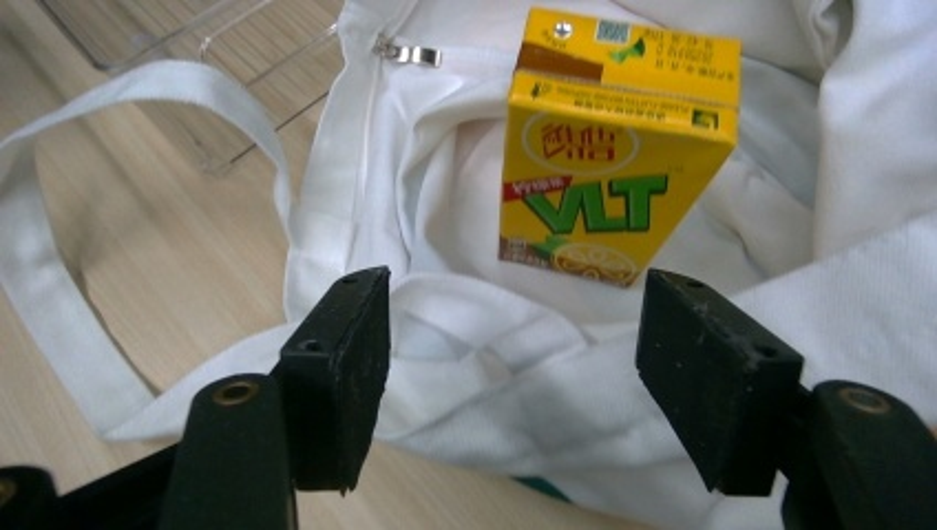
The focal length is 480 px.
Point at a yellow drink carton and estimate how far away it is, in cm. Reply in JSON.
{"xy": [613, 144], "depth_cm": 14.0}
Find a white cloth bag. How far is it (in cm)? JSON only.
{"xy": [862, 164], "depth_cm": 15.3}
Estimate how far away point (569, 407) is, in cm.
13.4
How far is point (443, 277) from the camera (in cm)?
17.4
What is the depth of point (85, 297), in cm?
23.4
